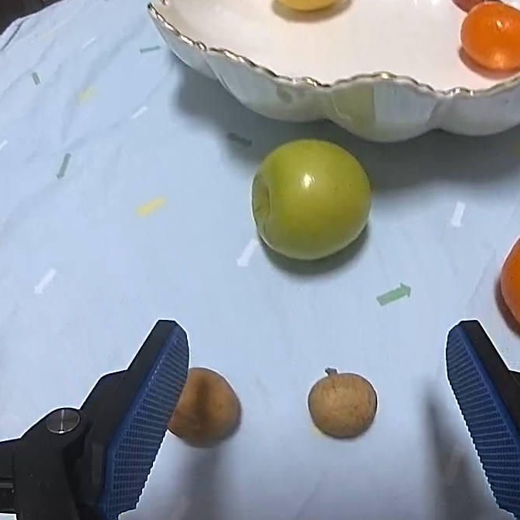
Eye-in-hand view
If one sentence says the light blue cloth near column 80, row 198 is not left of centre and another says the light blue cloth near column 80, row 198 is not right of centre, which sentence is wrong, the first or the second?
the first

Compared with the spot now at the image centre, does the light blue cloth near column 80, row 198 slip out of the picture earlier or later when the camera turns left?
later

